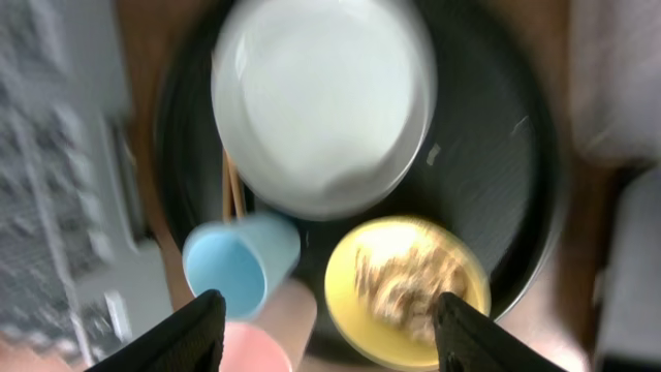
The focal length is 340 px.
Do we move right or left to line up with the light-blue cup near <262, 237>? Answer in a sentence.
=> Measured against the claw, the light-blue cup near <262, 237> lies left.
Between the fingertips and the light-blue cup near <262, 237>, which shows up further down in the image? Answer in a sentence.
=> In the image, the fingertips appear further down.
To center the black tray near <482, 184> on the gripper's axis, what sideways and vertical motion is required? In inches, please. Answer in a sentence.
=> Aligning the claw with the black tray near <482, 184> in the gripper's own frame takes 4.6 inches to the right and 1.3 inches down.
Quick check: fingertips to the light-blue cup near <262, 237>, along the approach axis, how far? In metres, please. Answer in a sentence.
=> Projected onto the approach axis, the distance from the fingertips to the light-blue cup near <262, 237> comes to 0.156 metres.
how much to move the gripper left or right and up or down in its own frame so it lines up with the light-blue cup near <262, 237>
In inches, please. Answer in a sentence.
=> In gripper coordinates, pointing the fingers straight at the light-blue cup near <262, 237> calls for a shift of 2.1 inches to the left and 3.1 inches down.
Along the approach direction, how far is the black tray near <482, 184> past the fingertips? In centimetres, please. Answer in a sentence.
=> For the fingertips to be even with the black tray near <482, 184>, the arm must advance 16.0 centimetres.
